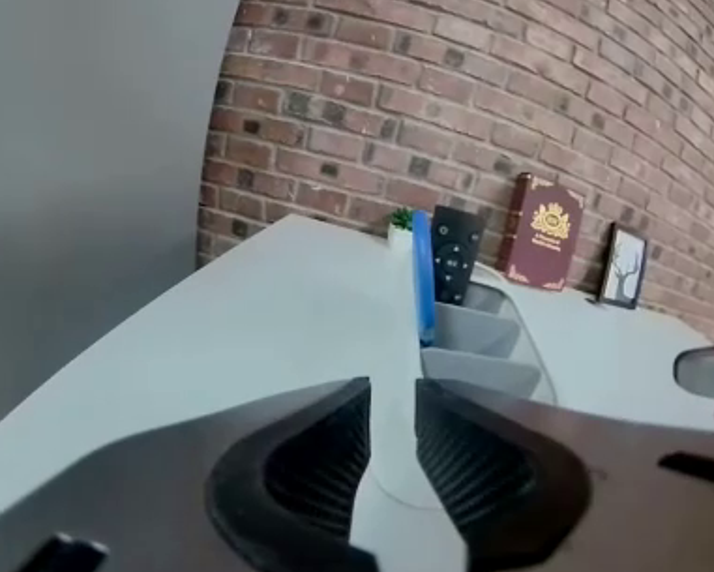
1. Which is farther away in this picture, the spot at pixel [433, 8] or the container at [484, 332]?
The farther one is the spot at pixel [433, 8].
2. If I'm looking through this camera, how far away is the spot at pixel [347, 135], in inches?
I'd say 20.8 inches.
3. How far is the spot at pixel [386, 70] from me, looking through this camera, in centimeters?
45.9 centimeters from the camera.
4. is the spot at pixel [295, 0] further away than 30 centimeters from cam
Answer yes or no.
Yes.
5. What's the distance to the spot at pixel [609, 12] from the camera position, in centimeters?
30.7 centimeters from the camera.
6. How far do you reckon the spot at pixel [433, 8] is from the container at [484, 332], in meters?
Best guess: 0.618 meters.
